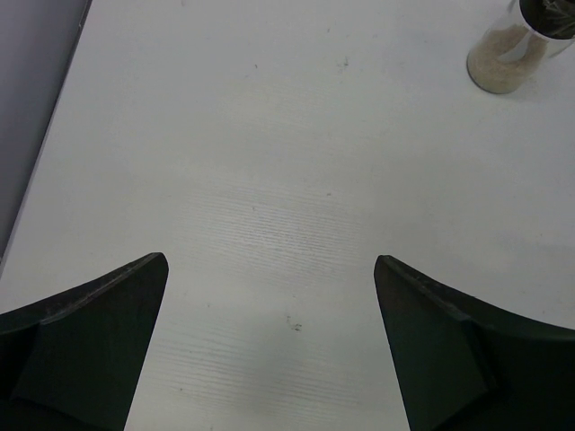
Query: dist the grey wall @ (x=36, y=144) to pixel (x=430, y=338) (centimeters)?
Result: 43.1
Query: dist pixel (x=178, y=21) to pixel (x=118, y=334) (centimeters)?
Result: 37.3
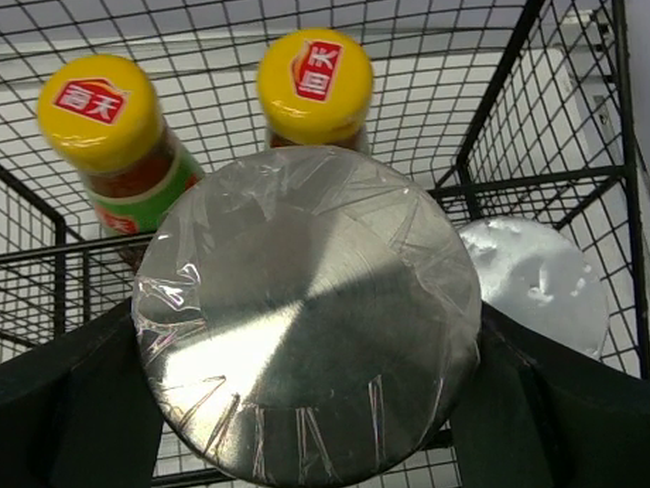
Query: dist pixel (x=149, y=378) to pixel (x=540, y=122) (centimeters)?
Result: 38.0
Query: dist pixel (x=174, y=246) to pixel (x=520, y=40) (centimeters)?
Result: 20.1
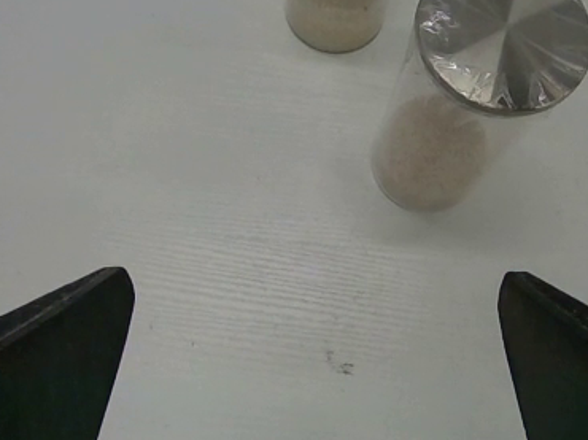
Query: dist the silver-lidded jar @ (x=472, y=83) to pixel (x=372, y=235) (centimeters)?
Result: 15.2
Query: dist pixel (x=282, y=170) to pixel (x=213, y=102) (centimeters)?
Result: 5.9
